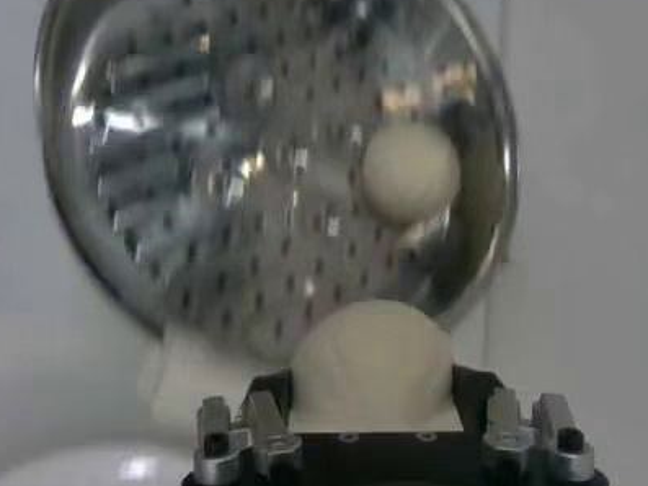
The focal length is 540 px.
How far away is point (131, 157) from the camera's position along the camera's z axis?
341 millimetres

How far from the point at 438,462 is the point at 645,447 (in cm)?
38.4

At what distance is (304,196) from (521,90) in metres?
0.407

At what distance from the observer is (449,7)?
0.383 metres

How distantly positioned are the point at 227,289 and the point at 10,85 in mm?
282

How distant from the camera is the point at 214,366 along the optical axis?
28.3 cm

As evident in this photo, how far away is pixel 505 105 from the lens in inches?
14.74

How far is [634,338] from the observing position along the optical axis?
0.463m

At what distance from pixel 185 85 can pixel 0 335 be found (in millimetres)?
243

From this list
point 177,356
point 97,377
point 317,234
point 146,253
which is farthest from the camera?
point 97,377

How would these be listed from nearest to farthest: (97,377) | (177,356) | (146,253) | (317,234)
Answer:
(177,356) < (146,253) < (317,234) < (97,377)

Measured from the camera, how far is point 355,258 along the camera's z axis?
39.0cm

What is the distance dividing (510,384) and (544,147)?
0.882ft

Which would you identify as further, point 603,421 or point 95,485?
point 603,421

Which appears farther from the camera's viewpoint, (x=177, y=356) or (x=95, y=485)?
(x=95, y=485)

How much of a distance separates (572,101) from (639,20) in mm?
98

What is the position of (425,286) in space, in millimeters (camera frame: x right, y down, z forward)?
(74, 32, 390)

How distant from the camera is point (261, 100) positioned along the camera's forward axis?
0.385m

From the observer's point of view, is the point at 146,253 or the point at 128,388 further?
the point at 128,388

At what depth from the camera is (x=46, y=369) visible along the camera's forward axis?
428 millimetres

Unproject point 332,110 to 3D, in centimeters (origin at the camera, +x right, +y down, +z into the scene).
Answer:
(0.7, -9.9, 40.5)

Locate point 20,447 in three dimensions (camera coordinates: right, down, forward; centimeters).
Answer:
(-23.0, 15.5, 41.1)

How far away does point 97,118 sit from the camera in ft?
1.102
